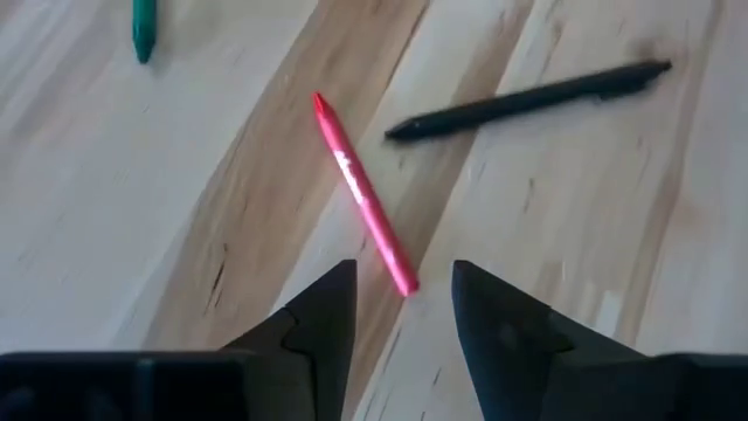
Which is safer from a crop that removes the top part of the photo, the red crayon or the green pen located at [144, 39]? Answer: the red crayon
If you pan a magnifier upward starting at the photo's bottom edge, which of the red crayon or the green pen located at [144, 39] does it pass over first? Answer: the red crayon
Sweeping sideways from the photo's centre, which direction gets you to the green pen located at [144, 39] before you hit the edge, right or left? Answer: left
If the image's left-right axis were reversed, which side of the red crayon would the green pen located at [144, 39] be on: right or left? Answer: right
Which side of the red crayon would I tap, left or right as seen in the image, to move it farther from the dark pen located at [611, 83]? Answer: right
